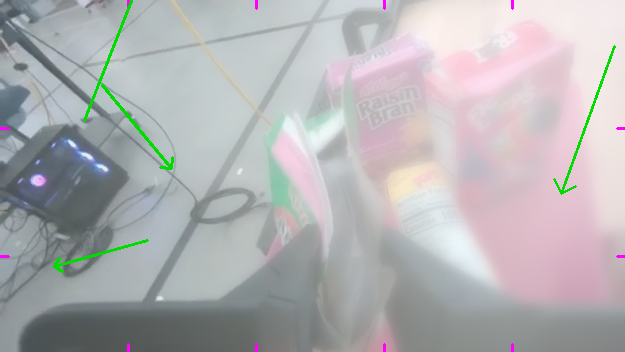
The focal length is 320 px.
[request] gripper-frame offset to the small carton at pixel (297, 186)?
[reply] 1.6 cm to the left; 1.7 cm up; 0.1 cm forward.
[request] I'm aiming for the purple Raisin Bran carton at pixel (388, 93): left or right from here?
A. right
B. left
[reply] A.
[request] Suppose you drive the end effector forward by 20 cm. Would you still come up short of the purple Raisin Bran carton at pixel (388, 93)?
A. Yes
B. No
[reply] B.
